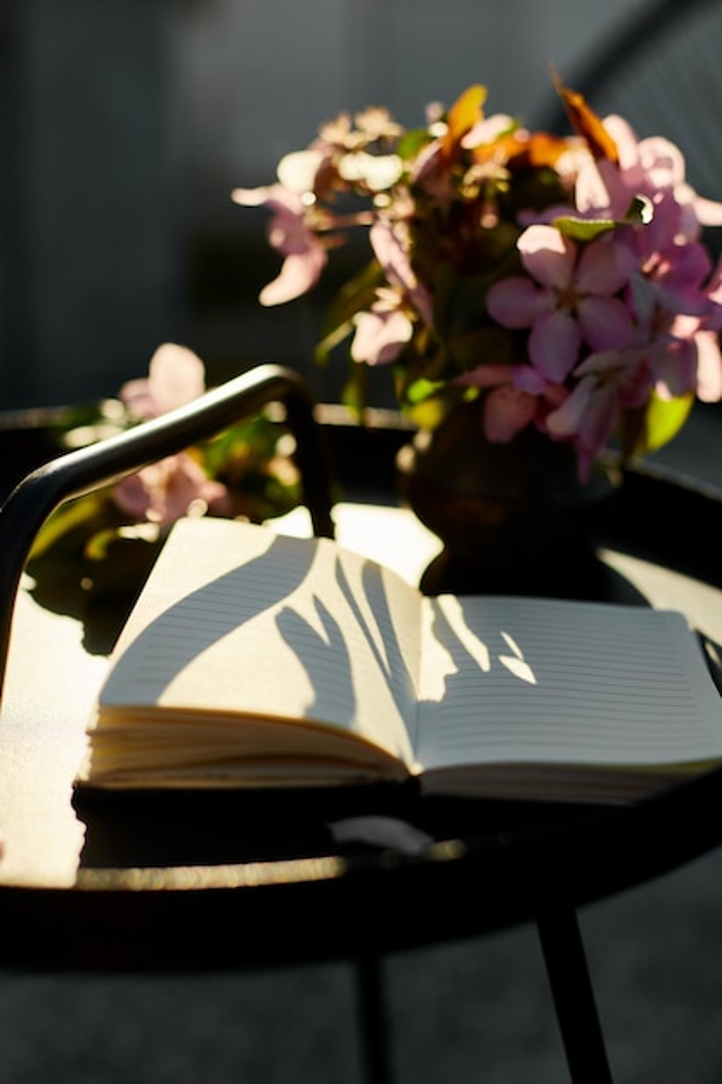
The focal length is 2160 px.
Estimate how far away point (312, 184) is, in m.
1.16
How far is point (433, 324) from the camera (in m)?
1.10
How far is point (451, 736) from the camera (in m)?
0.93
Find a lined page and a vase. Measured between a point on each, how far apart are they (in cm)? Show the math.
Lined page: pixel (270, 632), depth ≈ 95.5 cm
Vase: pixel (504, 508), depth ≈ 115.0 cm
Offset in the image plane ≈ 13.0 cm
Depth offset = 115.0 - 95.5 = 19.5 cm
Distance = √(offset in the image plane² + depth offset²) = √(13.0² + 19.5²) = 23.4 cm
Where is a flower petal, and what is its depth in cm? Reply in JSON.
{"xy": [175, 376], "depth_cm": 119.9}
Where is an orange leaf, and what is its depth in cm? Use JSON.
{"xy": [587, 123], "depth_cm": 107.7}
